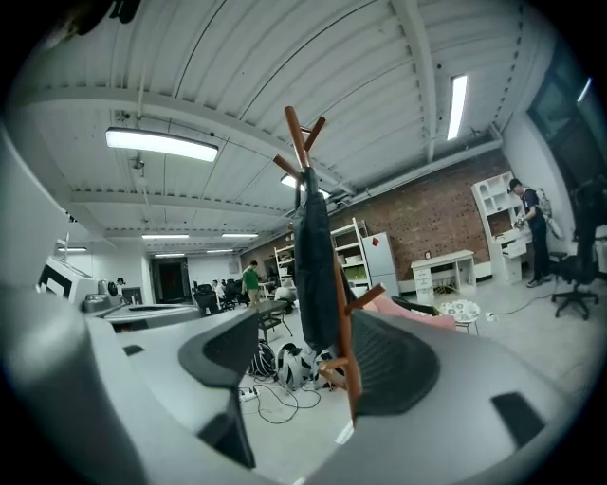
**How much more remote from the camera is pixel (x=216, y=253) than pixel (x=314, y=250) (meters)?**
4.74 metres.

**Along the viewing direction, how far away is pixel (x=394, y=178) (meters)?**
2.62 metres.

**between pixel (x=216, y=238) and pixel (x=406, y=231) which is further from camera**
Pixel (x=216, y=238).

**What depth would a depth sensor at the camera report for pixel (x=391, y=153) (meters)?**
2.10 metres.

